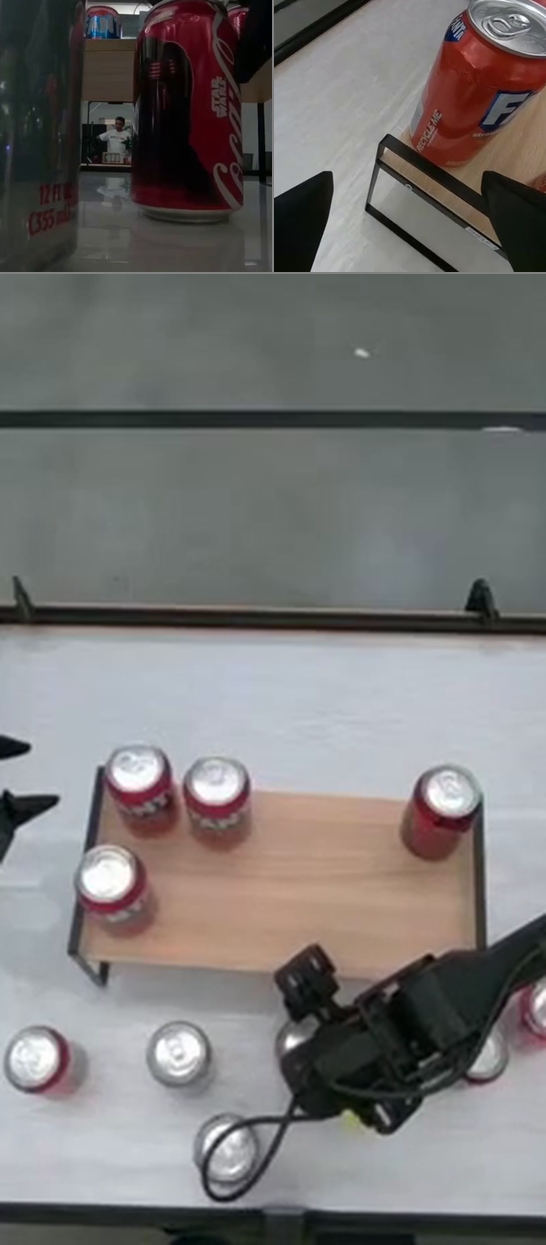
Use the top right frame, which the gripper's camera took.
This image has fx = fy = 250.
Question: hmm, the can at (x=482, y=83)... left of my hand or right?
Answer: right

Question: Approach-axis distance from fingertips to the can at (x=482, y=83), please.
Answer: about 32 millimeters

